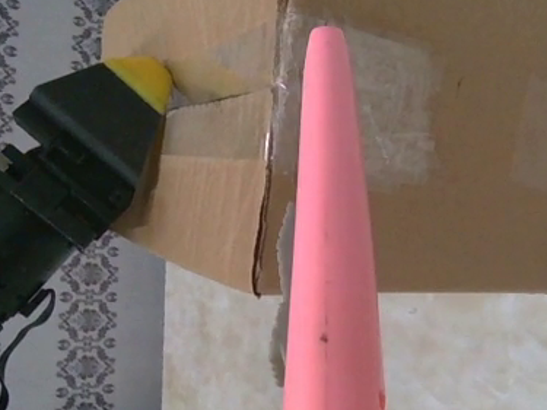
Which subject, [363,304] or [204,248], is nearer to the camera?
[363,304]

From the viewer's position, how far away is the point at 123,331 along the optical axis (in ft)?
2.536

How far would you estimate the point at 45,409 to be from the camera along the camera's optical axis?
2.346ft

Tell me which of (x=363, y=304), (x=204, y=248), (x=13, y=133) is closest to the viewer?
(x=363, y=304)

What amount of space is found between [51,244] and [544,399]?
25.0 centimetres

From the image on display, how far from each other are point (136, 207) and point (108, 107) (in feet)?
0.168

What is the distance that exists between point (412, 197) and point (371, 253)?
119 mm

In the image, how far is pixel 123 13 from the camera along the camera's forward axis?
0.343 metres

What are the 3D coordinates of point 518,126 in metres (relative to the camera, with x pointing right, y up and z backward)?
(0.100, 0.032, -0.229)

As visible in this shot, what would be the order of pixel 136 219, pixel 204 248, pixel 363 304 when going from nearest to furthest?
1. pixel 363 304
2. pixel 204 248
3. pixel 136 219

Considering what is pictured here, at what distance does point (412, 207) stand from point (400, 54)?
53 mm

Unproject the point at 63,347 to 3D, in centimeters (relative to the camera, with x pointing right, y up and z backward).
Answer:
(-26.2, -18.0, -73.4)

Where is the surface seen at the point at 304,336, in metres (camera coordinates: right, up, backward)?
(0.004, -0.018, -0.079)

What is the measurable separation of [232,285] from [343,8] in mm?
95

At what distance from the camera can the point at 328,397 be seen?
72mm

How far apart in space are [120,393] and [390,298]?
0.519 meters

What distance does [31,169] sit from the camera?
0.277 meters

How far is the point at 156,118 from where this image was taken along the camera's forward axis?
0.272m

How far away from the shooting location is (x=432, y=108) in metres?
0.203

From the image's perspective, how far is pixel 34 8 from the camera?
772mm

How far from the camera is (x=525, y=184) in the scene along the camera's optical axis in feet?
0.777

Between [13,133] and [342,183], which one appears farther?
[13,133]

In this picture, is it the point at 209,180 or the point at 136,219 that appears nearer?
the point at 209,180
